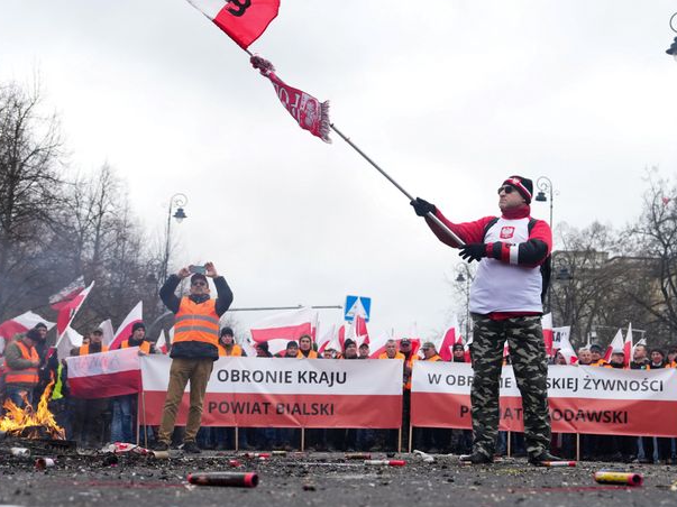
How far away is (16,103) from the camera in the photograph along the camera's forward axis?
32381mm

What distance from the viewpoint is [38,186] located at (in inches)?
1256

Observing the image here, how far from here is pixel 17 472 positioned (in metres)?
7.76

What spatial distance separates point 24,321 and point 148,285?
100 ft

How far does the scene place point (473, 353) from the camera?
917 cm

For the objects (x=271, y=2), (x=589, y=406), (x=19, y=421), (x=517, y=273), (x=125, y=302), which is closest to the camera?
(x=517, y=273)

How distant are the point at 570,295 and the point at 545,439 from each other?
44773 mm

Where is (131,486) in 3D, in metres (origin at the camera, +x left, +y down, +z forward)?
(1.21, 1.37, 6.33)

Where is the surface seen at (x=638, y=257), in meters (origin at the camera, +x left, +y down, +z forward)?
(-13.17, 0.17, 46.47)

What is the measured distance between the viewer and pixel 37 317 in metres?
18.9

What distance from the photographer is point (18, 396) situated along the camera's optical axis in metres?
15.3

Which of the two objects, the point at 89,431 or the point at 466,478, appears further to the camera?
the point at 89,431

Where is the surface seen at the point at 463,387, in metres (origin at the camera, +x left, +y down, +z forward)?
(-1.92, 2.07, 16.41)

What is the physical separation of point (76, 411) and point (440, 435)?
6116mm

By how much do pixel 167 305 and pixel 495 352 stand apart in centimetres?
457

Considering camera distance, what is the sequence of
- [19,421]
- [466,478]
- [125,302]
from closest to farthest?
[466,478], [19,421], [125,302]

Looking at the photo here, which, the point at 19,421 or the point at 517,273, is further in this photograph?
the point at 19,421

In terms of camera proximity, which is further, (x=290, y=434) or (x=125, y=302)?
(x=125, y=302)

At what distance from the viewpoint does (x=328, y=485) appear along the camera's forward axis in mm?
6825

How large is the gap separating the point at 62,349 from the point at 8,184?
11.6 m

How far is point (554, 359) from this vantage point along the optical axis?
18.6 m

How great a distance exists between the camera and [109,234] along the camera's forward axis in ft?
158

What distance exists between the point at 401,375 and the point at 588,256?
41465 mm
